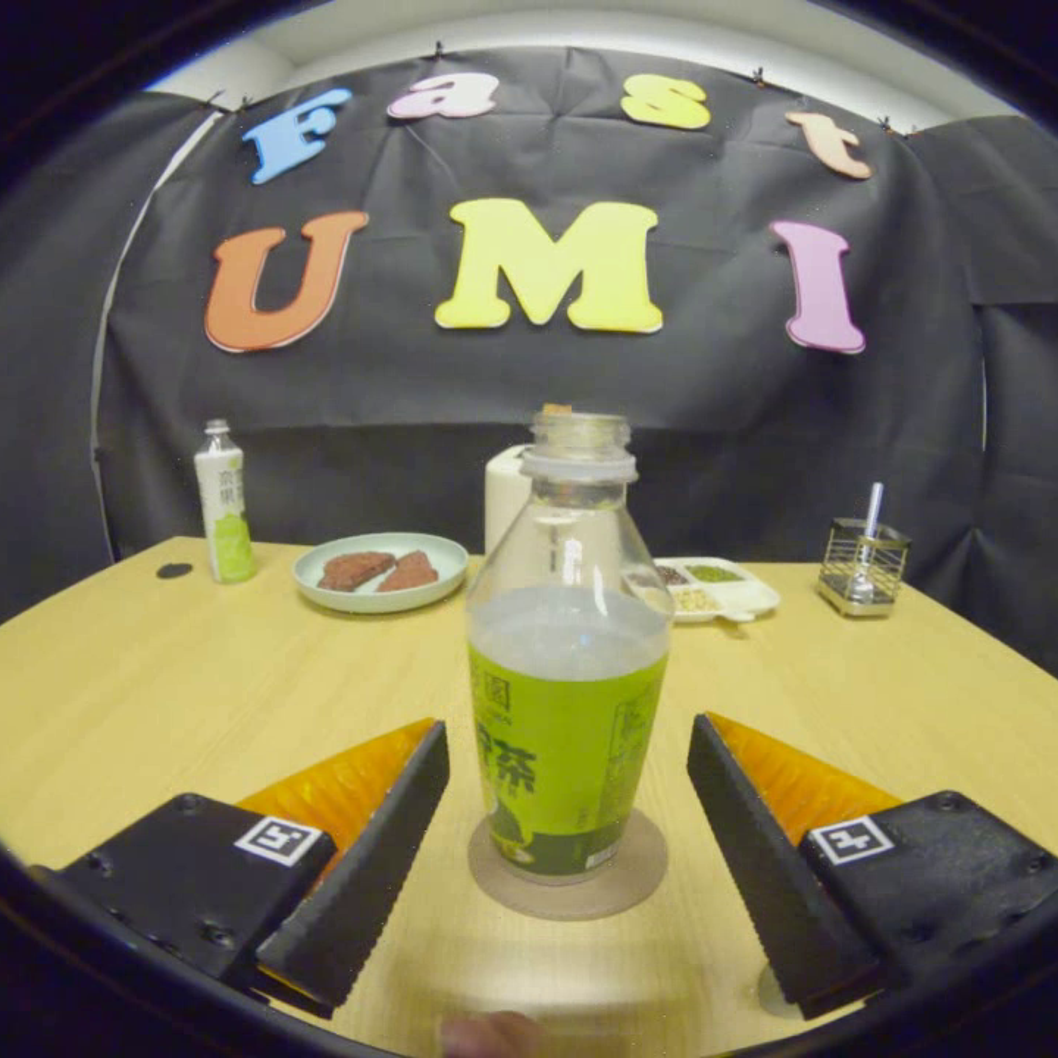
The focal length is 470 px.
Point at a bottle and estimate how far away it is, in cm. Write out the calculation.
Position in the image: (570, 604)
Opposite edges: (469, 653), (667, 640)
Apparent size = √((667 − 469)² + (653 − 640)²) = 198 px
Actual size ≈ 5.5 cm
Distance = focal length × actual size ÷ apparent size = 470 × 5.5 ÷ 198 = 13.1 cm
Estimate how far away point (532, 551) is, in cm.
12.9
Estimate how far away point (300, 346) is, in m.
0.61
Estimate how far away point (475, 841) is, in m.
0.18
